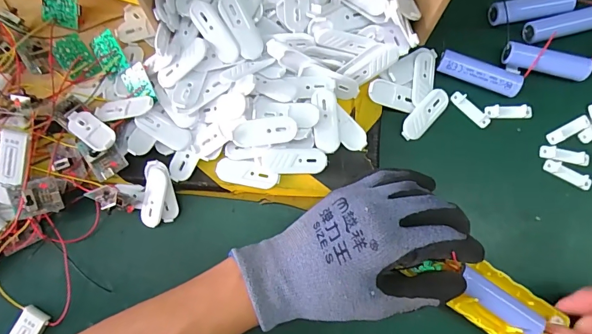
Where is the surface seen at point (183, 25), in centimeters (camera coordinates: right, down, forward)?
(-8.6, -10.8, 29.4)

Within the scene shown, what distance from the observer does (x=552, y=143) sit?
1.037 feet

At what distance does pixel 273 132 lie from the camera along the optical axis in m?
0.29

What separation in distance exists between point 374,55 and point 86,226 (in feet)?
0.88

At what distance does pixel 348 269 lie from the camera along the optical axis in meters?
0.24

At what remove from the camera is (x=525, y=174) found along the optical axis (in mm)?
316

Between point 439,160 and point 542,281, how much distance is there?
0.12 m

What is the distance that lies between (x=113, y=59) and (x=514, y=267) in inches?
14.15

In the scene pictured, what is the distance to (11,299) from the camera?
0.978 ft

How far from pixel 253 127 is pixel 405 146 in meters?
0.13

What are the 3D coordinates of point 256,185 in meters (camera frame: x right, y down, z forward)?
(-0.031, 0.014, 0.301)

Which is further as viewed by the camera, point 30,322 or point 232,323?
point 30,322

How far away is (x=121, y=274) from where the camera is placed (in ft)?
1.01

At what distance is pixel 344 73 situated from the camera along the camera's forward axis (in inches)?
11.90

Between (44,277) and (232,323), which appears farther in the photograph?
(44,277)

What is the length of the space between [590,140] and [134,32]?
1.264 feet

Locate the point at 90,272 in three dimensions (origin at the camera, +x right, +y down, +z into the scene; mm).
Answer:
(-163, 83, 304)

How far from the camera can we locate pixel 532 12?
32.0 cm

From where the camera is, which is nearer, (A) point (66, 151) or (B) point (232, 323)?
(B) point (232, 323)

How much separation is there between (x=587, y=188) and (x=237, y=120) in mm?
281

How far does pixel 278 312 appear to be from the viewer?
0.25 m
